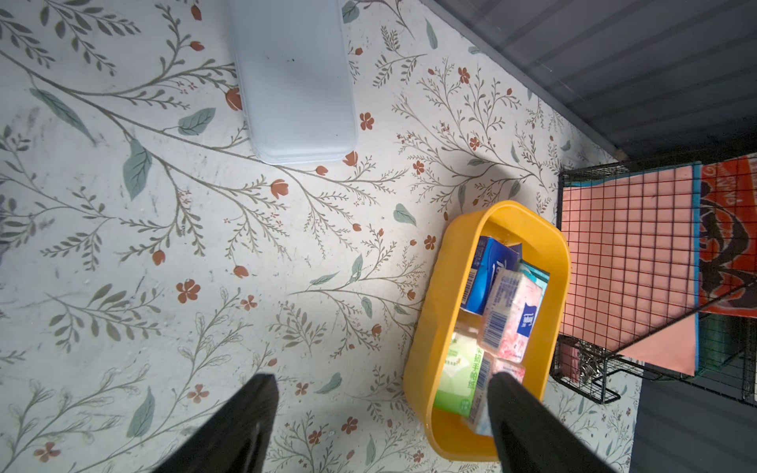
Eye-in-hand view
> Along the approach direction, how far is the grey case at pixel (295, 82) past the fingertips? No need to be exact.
about 18 cm
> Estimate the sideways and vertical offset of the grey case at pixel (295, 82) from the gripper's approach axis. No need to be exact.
7 cm to the left; 9 cm up
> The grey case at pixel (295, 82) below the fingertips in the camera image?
no
